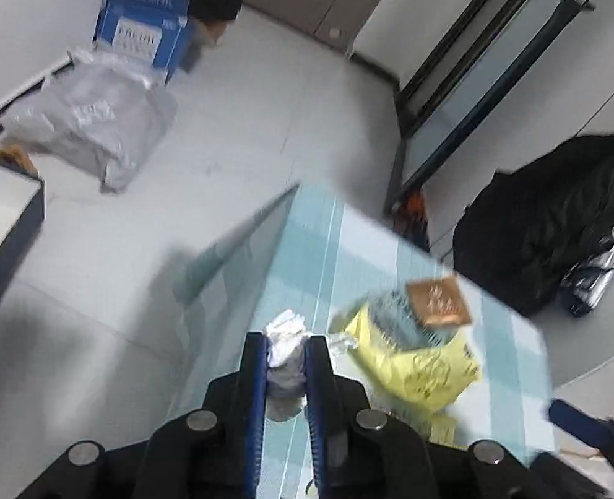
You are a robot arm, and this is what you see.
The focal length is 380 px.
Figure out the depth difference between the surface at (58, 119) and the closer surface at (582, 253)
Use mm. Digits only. 100
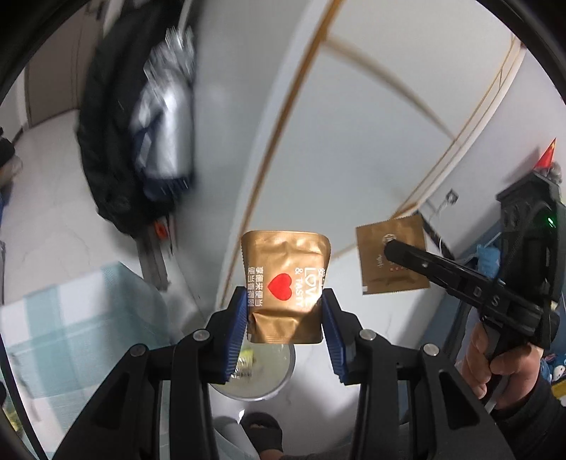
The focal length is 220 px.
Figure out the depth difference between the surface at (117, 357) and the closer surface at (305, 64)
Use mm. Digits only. 33
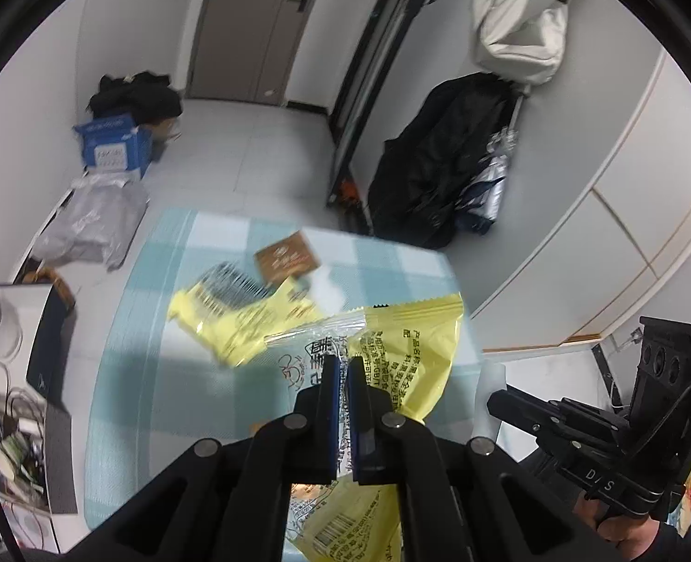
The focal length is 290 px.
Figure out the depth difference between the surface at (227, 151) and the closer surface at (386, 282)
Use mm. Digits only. 923
